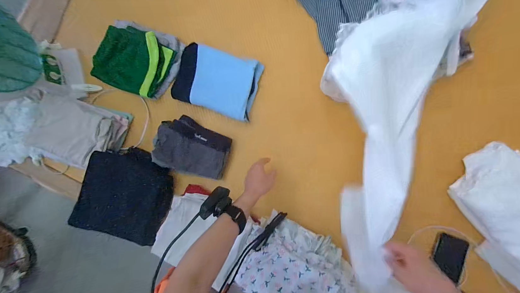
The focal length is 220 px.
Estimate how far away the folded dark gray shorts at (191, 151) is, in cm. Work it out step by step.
Edges: (156, 134), (228, 160)
Real size ~ 23.8 cm
Apparent size = sqrt((228 - 156)**2 + (160 - 134)**2) = 77 px
Distance from the camera = focal length * real size / apparent size = 220 * 23.8 / 77 = 68.0 cm
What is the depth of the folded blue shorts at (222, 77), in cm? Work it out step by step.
Edges: (179, 68), (256, 92)
Real size ~ 25.2 cm
Apparent size = sqrt((256 - 179)**2 + (92 - 68)**2) = 81 px
Distance from the camera = focal length * real size / apparent size = 220 * 25.2 / 81 = 68.4 cm
